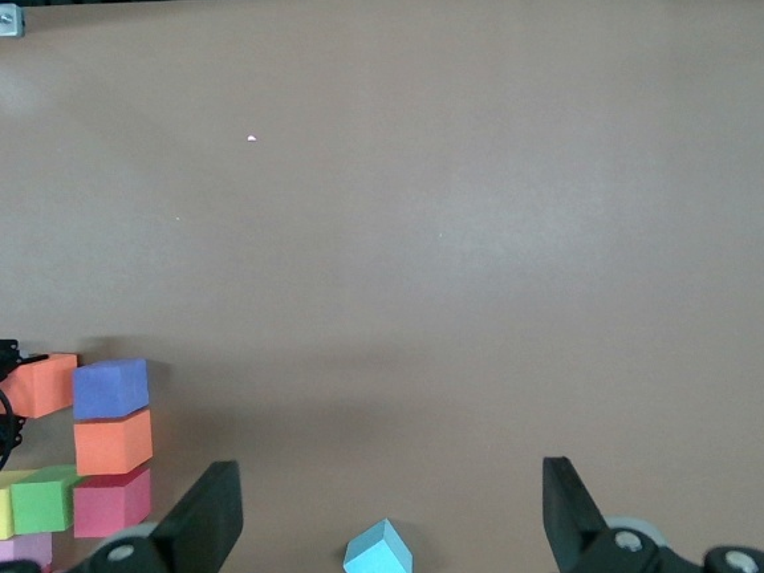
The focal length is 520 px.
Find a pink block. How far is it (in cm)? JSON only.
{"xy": [110, 502], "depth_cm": 60.2}
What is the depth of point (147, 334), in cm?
66.3
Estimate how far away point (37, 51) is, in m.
0.661
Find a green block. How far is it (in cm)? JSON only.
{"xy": [43, 495], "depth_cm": 60.0}
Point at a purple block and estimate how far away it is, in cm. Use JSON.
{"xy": [110, 389], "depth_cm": 59.9}
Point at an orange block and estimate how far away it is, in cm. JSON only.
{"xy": [113, 447], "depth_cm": 59.9}
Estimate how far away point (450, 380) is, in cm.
66.1
